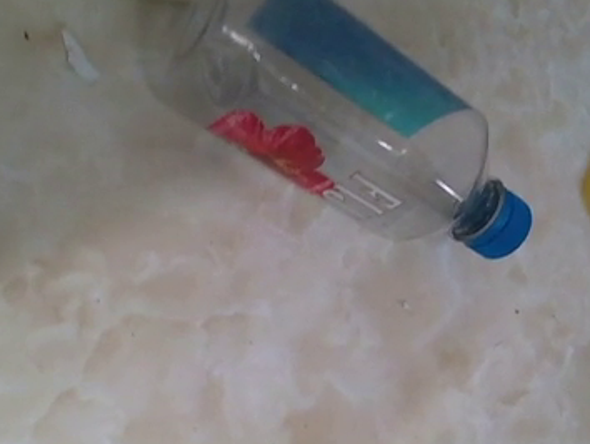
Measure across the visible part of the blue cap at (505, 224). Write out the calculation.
True size ~ 2.9 cm
Edge pixels: (482, 255), (524, 201)
Size in pixels = sqrt((524 - 482)**2 + (255 - 201)**2) = 68 px
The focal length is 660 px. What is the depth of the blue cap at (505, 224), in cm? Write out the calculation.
Depth = focal length * true size / size in pixels = 660 * 2.9 / 68 = 28.1 cm
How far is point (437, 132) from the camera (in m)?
0.249
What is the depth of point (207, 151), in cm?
25.3
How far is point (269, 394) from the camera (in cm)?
25.2
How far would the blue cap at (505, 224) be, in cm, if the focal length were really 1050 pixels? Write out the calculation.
Depth = focal length * true size / size in pixels = 1050 * 2.9 / 68 = 44.8 cm
